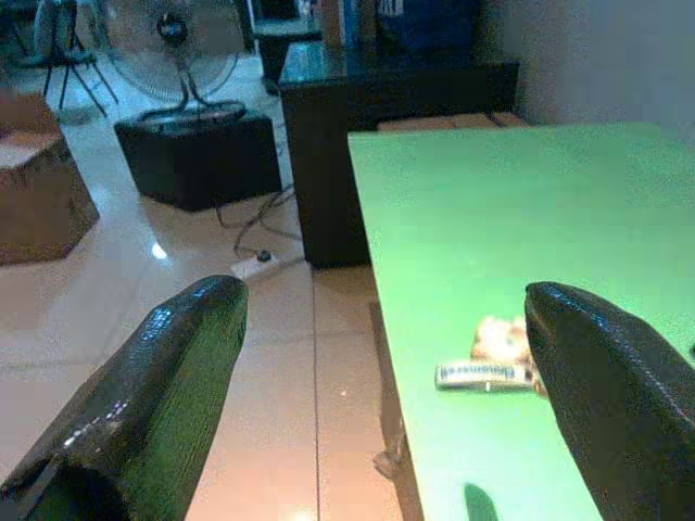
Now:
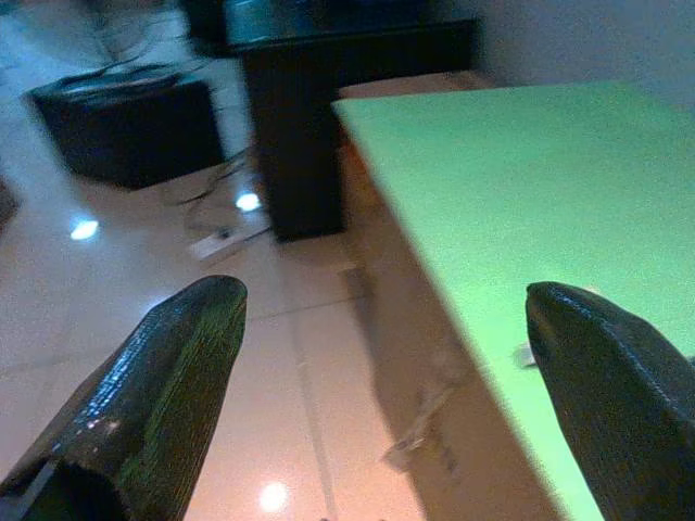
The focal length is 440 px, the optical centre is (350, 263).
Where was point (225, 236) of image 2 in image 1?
[266, 258]
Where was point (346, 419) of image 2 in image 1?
[353, 448]
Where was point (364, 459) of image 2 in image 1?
[364, 491]
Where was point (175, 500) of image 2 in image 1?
on the gripper
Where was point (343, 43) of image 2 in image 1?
[381, 83]
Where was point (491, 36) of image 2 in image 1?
[529, 78]
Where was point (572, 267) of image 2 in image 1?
hidden
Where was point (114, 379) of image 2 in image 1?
on the gripper
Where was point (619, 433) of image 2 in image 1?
on the gripper
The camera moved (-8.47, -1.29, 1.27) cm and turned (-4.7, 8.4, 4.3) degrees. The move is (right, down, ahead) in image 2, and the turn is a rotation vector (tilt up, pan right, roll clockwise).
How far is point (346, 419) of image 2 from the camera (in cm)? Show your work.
Match in image 1: (353, 448)
Lens distortion: small
Corrected for the turn = (353, 448) rotated by (4.7, -8.4, -4.3) degrees = (301, 410)
Disparity in x = 301 − 346 = -45 px
Pixels from centre = 301 − 350 = -49 px
Depth = (focal length × move right − pixels from centre × move ahead) / disparity = (440 × (-8.47) − (-49) × 1.27) / (-45) = (-3726.8 − (-62.23)) / (-45) = -3664.57 / (-45) = 81.4 cm
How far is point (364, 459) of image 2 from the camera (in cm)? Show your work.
Match in image 1: (364, 491)
Lens distortion: small
Corrected for the turn = (364, 491) rotated by (4.7, -8.4, -4.3) degrees = (315, 448)
Disparity in x = 315 − 364 = -49 px
Pixels from centre = 315 − 350 = -35 px
Depth = (focal length × move right − pixels from centre × move ahead) / disparity = (440 × (-8.47) − (-35) × 1.27) / (-49) = (-3726.8 − (-44.45)) / (-49) = -3682.35 / (-49) = 75.1 cm
